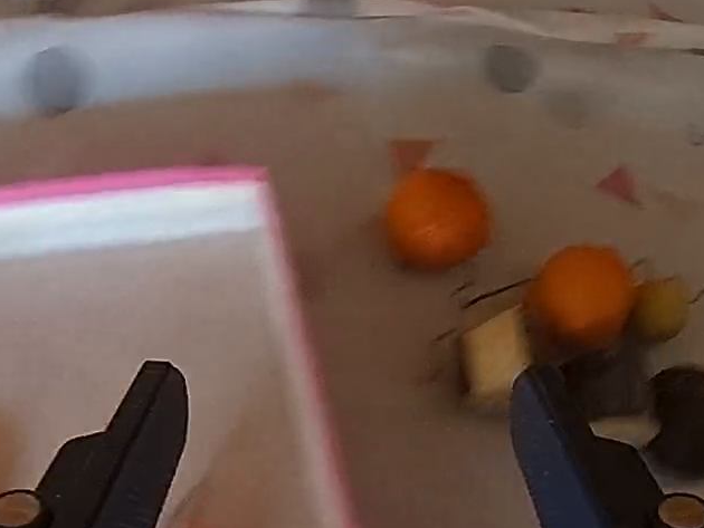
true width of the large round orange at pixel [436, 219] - 38 mm
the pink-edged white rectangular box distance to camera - 221 mm
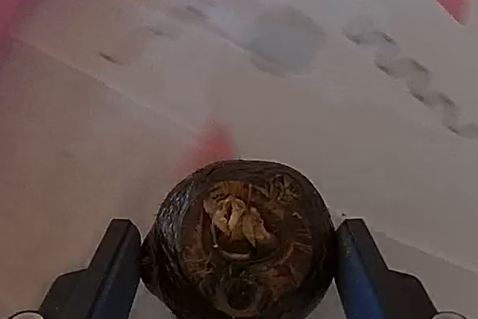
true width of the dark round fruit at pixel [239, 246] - 47 mm
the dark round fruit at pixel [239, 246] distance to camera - 106 mm
